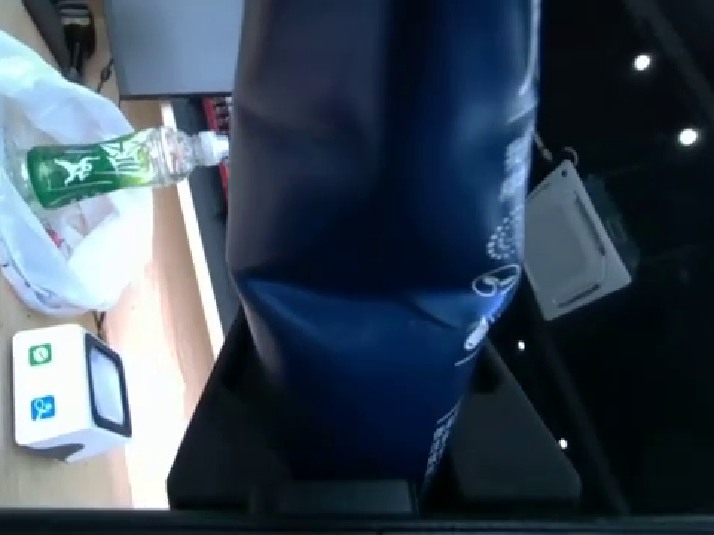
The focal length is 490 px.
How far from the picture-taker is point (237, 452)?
0.07m

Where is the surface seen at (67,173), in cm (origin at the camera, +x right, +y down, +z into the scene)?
(-31.2, -10.2, 49.8)

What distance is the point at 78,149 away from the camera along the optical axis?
50.6 centimetres

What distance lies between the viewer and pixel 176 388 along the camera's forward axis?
0.74 meters

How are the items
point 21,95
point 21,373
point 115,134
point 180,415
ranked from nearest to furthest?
point 21,373 < point 21,95 < point 115,134 < point 180,415

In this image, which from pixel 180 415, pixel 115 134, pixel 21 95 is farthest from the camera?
pixel 180 415

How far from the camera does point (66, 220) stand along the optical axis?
23.33 inches

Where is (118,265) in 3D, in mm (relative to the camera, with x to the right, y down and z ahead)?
(-310, -2, 605)

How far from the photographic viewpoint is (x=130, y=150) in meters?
0.52

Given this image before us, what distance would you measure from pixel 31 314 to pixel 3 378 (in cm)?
10.4

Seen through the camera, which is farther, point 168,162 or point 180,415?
point 180,415

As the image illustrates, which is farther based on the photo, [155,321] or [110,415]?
[155,321]

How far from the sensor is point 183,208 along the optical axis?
29.64 inches

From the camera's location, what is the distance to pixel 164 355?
2.484 ft

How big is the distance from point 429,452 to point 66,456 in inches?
18.50

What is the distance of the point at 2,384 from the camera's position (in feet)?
1.17

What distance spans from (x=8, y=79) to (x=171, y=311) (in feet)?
1.45

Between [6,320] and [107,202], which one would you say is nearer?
[6,320]

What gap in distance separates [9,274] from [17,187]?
0.12 metres

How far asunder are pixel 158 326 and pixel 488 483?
2.585 feet

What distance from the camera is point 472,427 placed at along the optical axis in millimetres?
76

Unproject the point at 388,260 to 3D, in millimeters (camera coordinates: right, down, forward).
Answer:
(3, -1, 56)

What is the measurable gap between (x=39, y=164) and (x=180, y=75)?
40.0cm
